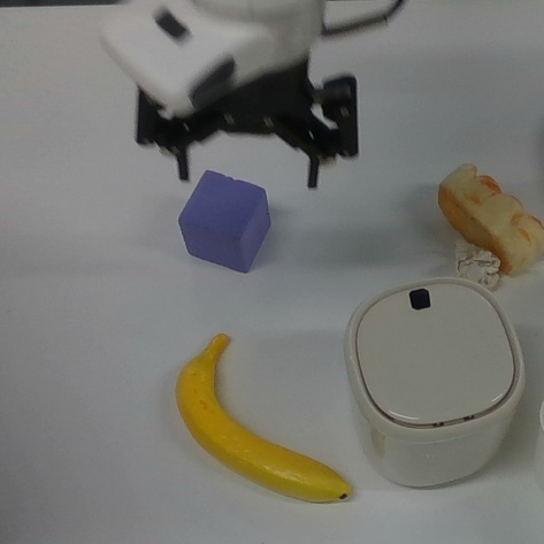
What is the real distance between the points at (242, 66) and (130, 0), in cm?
6.7
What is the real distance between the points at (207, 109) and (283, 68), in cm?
8.7
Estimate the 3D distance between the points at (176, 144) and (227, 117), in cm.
5.5
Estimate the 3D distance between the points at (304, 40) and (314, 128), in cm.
13.8
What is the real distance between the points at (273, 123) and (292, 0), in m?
0.132
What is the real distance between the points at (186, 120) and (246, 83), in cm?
9.8
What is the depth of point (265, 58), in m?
0.577
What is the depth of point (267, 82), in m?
0.611
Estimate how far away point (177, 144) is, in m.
0.703
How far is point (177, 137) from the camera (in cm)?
69.6
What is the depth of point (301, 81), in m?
0.637
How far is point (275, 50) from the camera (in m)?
0.577
